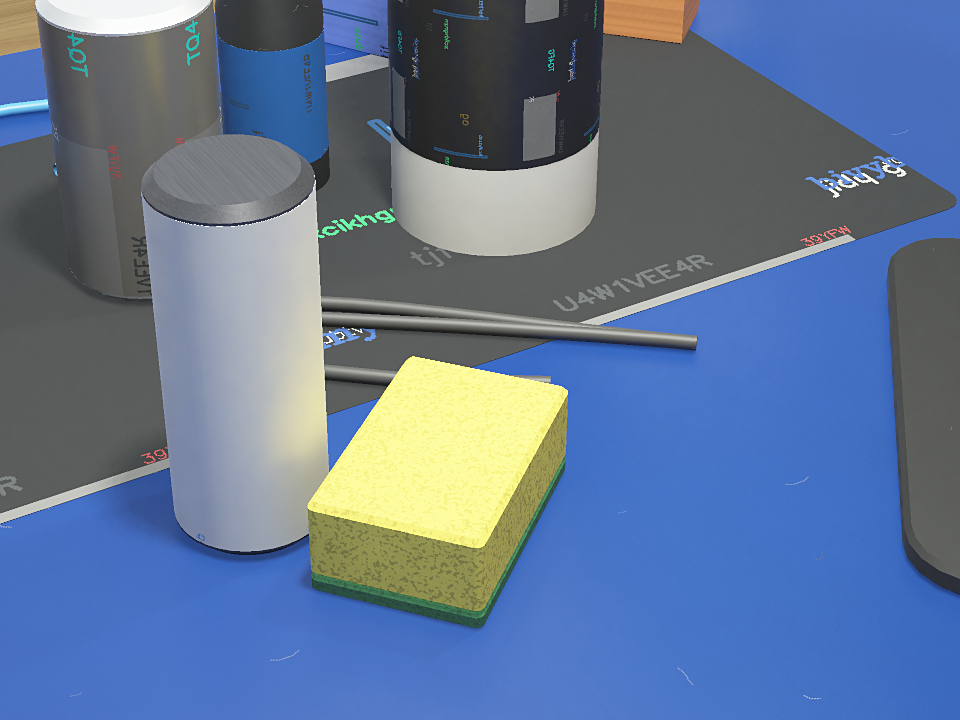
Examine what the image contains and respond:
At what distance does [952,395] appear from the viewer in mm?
728

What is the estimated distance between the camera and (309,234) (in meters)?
0.61

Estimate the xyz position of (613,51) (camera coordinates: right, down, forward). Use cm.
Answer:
(6.6, -15.3, 98.9)

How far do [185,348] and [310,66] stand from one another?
24.9 cm

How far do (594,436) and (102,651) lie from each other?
19.7 centimetres

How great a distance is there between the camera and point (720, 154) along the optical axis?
2.956 ft

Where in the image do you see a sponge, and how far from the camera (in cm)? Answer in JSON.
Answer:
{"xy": [439, 491], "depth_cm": 63.8}

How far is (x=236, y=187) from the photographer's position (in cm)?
60.1

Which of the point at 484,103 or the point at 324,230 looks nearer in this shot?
the point at 484,103

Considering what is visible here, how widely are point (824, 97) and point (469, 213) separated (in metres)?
0.22

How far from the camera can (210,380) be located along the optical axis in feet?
2.04

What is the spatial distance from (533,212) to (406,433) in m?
0.18

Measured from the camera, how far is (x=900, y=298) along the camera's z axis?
0.78m

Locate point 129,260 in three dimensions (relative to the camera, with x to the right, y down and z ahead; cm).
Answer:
(-13.7, -3.9, 78.1)

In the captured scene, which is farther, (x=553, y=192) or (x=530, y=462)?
(x=553, y=192)

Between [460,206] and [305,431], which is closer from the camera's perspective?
[305,431]

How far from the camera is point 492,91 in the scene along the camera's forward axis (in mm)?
784

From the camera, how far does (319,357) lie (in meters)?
0.64
